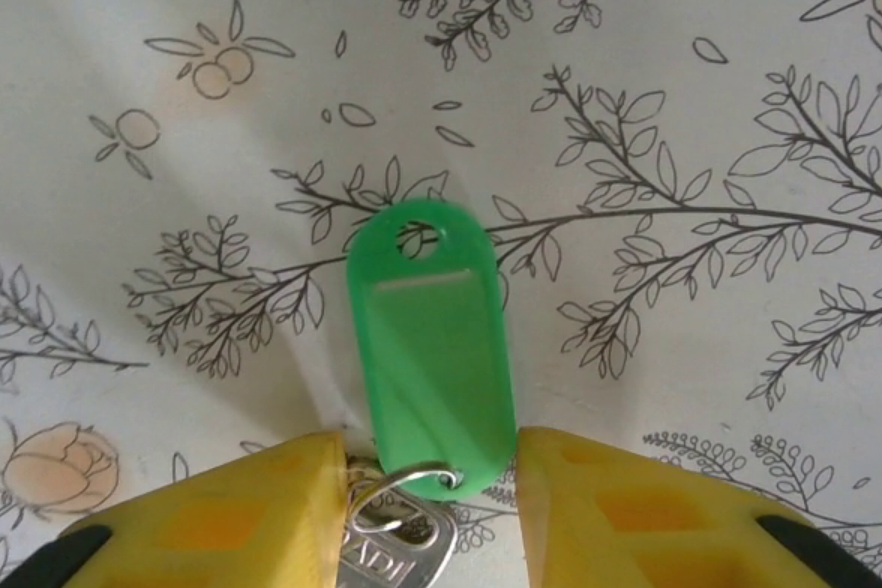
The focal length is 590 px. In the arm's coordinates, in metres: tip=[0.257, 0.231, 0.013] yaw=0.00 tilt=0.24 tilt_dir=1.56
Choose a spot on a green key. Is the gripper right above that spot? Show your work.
Green key: pixel (428, 342)
Going straight down, the gripper lands at: (431, 459)
Offset right in the picture ≈ 0.000 m
Offset up in the picture ≈ 0.021 m
Picture right, in the arm's axes = (cos(yaw), sin(yaw)) = (cos(0.00), sin(0.00)) = (1.000, 0.000)
Picture up, in the arm's axes = (-sin(yaw), cos(yaw)) = (0.000, 1.000)
Move = offset right × picture right + offset up × picture up = 0.000 × (1.000, 0.000) + 0.021 × (0.000, 1.000) = (0.000, 0.021) m
Goal = tip + move = (0.257, 0.231) + (0.000, 0.021) = (0.257, 0.252) m
Length of the move = √(0.000² + 0.021²) = 0.021 m
Lined up (within 0.02 m)? 0.021 ≥ 0.02, so no
